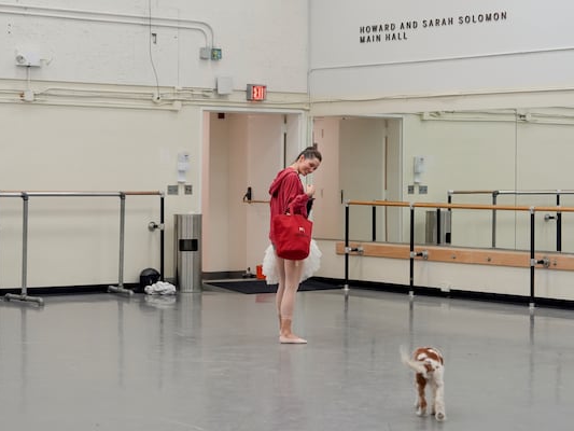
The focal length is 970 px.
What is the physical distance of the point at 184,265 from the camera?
11787 millimetres

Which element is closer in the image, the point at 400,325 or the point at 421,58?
the point at 400,325

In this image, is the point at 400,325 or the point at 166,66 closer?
the point at 400,325

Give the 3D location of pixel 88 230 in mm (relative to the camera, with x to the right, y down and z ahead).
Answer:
(-2356, 173, 11551)

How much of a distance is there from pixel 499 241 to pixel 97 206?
4.72 m

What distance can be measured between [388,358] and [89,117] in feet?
18.4

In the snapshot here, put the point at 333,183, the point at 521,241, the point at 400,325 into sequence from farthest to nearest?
the point at 333,183 → the point at 521,241 → the point at 400,325

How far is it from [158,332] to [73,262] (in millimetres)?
3267

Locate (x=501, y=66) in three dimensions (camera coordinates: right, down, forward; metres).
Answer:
(2.38, -1.66, 10.82)

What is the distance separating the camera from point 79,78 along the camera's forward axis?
11394 millimetres

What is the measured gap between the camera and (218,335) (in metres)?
8.42

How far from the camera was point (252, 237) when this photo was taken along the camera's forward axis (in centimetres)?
1337

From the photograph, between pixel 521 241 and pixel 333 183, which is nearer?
pixel 521 241

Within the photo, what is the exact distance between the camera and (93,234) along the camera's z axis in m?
11.6

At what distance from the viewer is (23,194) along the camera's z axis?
10.5 m

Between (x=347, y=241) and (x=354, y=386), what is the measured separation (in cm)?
578

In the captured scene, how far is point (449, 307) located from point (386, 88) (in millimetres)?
3055

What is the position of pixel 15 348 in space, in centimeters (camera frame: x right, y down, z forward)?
(-214, 105, 764)

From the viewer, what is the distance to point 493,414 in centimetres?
560

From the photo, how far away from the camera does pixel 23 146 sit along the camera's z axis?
1110 centimetres

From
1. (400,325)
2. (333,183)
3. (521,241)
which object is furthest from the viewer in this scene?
(333,183)

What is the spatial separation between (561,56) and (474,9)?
128 cm

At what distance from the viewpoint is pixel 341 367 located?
6977mm
